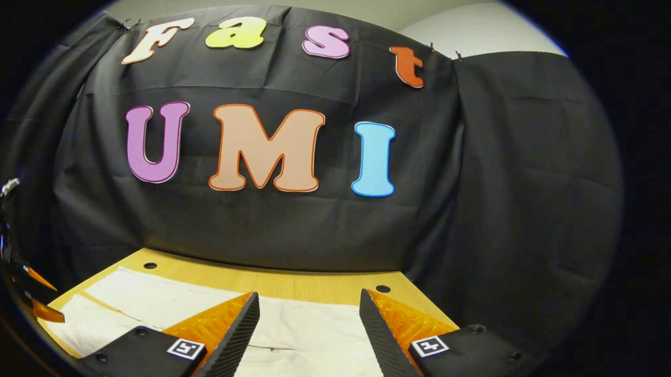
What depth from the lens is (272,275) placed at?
2.046 ft

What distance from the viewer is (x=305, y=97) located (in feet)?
2.030

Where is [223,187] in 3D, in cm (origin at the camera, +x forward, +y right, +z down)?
(56.1, -32.7, -0.9)

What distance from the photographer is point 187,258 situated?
581 mm

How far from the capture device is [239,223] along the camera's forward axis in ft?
1.971

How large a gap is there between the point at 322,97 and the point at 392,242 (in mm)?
623

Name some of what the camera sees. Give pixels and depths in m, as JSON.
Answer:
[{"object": "table", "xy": [309, 284], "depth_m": 0.603}, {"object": "trousers", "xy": [302, 356], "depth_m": 0.284}]

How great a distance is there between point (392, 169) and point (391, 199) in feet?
0.371

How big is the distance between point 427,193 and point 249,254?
0.682 meters

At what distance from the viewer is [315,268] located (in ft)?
2.287

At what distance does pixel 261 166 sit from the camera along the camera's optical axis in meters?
0.584

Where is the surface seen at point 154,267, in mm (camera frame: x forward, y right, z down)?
(454, -576, 281)

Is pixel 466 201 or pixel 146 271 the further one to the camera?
pixel 466 201

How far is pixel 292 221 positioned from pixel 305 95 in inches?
18.16

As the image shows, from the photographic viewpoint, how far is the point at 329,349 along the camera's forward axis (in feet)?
1.045

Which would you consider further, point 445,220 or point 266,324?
point 445,220

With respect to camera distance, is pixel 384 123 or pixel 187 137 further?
pixel 384 123

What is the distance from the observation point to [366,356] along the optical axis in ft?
0.999
